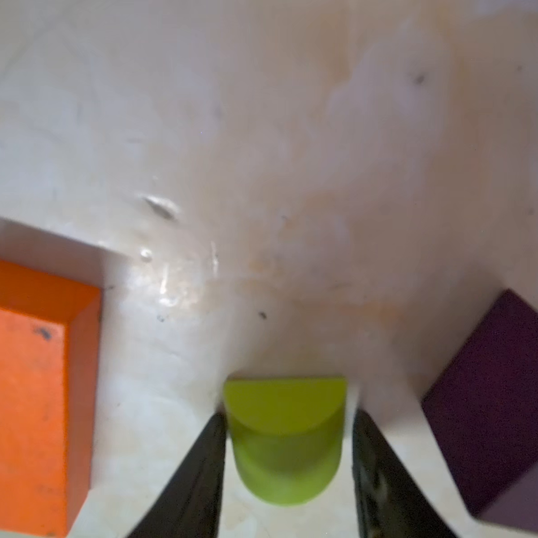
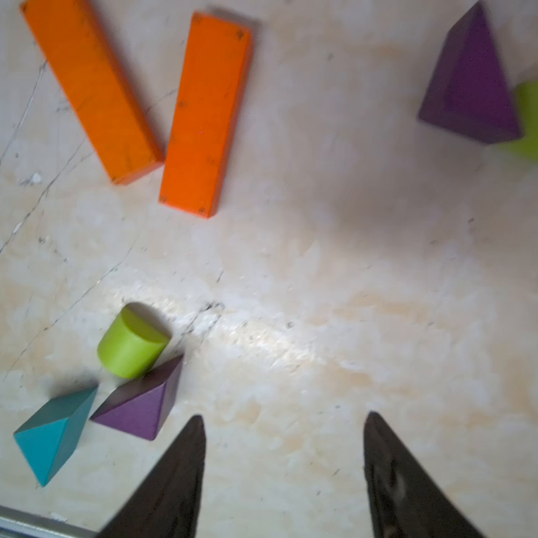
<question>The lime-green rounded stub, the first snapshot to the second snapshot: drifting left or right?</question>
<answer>left</answer>
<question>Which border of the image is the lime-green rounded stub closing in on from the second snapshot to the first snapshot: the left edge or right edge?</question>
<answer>right edge</answer>
